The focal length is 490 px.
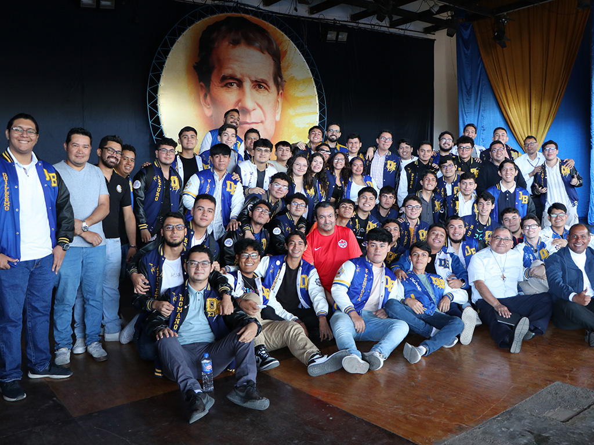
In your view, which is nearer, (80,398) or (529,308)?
(80,398)

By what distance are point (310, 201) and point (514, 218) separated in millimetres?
2058

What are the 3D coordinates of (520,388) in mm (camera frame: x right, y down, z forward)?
(1354, 1009, 2955)

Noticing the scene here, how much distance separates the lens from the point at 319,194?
5145 millimetres

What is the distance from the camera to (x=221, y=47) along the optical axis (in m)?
7.61

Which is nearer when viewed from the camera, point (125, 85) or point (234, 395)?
point (234, 395)

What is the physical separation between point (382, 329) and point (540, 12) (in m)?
7.91

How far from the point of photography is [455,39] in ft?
35.4

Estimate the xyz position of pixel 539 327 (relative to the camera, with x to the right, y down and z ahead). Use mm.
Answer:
(1934, 841, 3889)

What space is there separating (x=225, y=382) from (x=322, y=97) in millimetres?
6675

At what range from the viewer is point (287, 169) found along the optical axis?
5203 mm

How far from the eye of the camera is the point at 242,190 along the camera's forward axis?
459 centimetres

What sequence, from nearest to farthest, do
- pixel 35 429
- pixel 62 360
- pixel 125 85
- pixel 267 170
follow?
pixel 35 429 → pixel 62 360 → pixel 267 170 → pixel 125 85

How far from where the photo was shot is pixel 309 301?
398 cm

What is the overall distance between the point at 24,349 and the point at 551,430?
3568 mm

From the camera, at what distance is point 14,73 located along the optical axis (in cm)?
619

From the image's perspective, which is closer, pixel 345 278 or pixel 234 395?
pixel 234 395

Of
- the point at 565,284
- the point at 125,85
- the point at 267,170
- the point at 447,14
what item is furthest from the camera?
the point at 447,14

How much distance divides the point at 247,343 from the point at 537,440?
1.59 meters

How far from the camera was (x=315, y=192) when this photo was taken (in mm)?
5090

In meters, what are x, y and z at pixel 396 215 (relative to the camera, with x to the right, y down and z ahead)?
(1.06, -0.08, 5.21)

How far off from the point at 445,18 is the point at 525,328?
320 inches

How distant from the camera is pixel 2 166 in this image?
2826 mm
